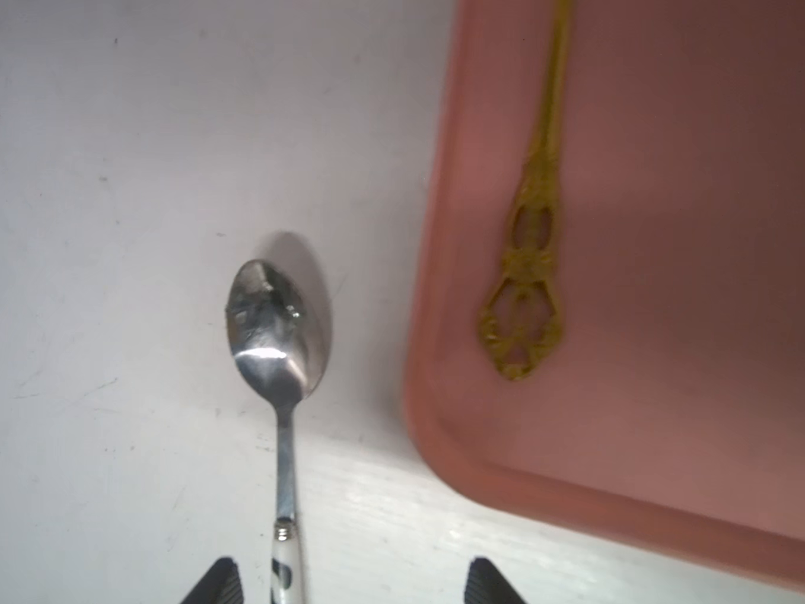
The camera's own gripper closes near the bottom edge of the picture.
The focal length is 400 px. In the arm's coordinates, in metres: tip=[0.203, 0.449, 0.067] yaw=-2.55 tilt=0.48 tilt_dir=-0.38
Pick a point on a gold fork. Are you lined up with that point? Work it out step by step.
Gold fork: pixel (518, 342)
Going straight down, the gripper lands at: (395, 489)
Offset right in the image ≈ 0.040 m
Offset up in the image ≈ 0.053 m
Image right, in the arm's axes = (cos(yaw), sin(yaw)) = (cos(-2.55), sin(-2.55)) = (-0.830, -0.558)
Image up, in the arm's axes = (-sin(yaw), cos(yaw)) = (0.558, -0.830)
Move = offset right × image right + offset up × image up = 0.040 × (-0.830, -0.558) + 0.053 × (0.558, -0.830) = (-0.004, -0.066) m
Target = tip + move = (0.203, 0.449) + (-0.004, -0.066) = (0.199, 0.383) m
Distance to move = √((-0.004)² + (-0.066)²) = 0.066 m
Lined up (within 0.02 m)? 0.066 ≥ 0.02, so no
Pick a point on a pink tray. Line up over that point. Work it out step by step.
Pink tray: pixel (712, 428)
Going straight down, the gripper lands at: (395, 489)
Offset right in the image ≈ 0.095 m
Offset up in the image ≈ 0.029 m
Image right, in the arm's axes = (cos(yaw), sin(yaw)) = (cos(-2.55), sin(-2.55)) = (-0.830, -0.558)
Image up, in the arm's axes = (-sin(yaw), cos(yaw)) = (0.558, -0.830)
Move = offset right × image right + offset up × image up = 0.095 × (-0.830, -0.558) + 0.029 × (0.558, -0.830) = (-0.063, -0.077) m
Target = tip + move = (0.203, 0.449) + (-0.063, -0.077) = (0.140, 0.372) m
Distance to move = √((-0.063)² + (-0.077)²) = 0.099 m
Already lined up (within 0.02 m)? 0.099 ≥ 0.02, so no
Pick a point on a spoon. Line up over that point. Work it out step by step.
Spoon: pixel (276, 339)
Going straight down, the gripper lands at: (395, 489)
Offset right in the image ≈ -0.040 m
Offset up in the image ≈ 0.052 m
Image right, in the arm's axes = (cos(yaw), sin(yaw)) = (cos(-2.55), sin(-2.55)) = (-0.830, -0.558)
Image up, in the arm's axes = (-sin(yaw), cos(yaw)) = (0.558, -0.830)
Move = offset right × image right + offset up × image up = -0.040 × (-0.830, -0.558) + 0.052 × (0.558, -0.830) = (0.062, -0.021) m
Target = tip + move = (0.203, 0.449) + (0.062, -0.021) = (0.265, 0.428) m
Distance to move = √(0.062² + (-0.021)²) = 0.065 m
Already lined up (within 0.02 m)? 0.065 ≥ 0.02, so no
